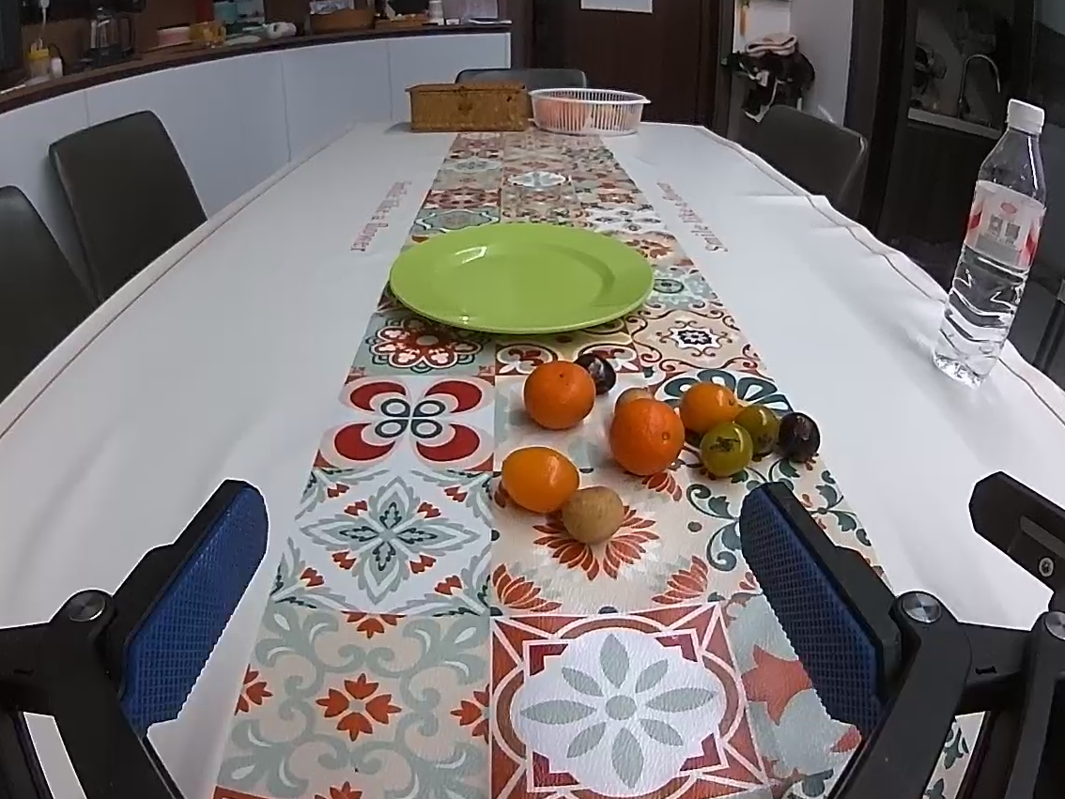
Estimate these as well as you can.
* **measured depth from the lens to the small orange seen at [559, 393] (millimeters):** 318
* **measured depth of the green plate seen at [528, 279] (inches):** 20
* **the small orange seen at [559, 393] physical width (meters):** 0.04
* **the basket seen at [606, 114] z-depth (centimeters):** 117
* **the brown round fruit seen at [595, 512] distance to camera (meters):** 0.24
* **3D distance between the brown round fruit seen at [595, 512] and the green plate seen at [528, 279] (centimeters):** 29
